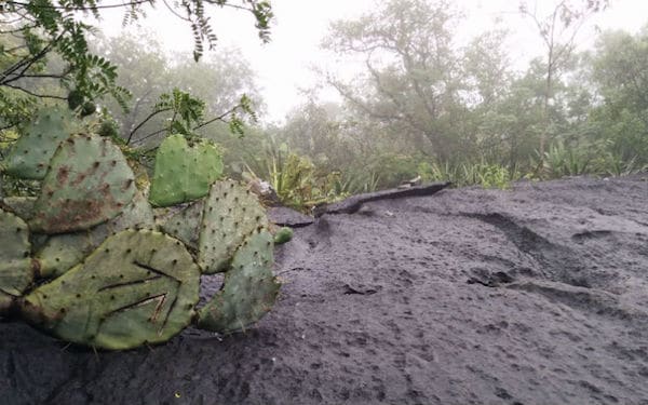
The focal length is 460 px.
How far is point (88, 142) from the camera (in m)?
0.80
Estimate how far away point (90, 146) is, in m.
0.80
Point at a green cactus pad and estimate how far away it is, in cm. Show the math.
Location: (120, 293)
Opposite edges: (27, 319), (198, 271)
Apparent span = sqrt((198 - 27)**2 + (319 - 271)**2) = 178 px
Actual span ~ 28.0 cm
Distance = focal length * actual span / apparent span = 460 * 28.0 / 178 = 72.4 cm
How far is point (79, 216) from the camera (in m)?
0.78
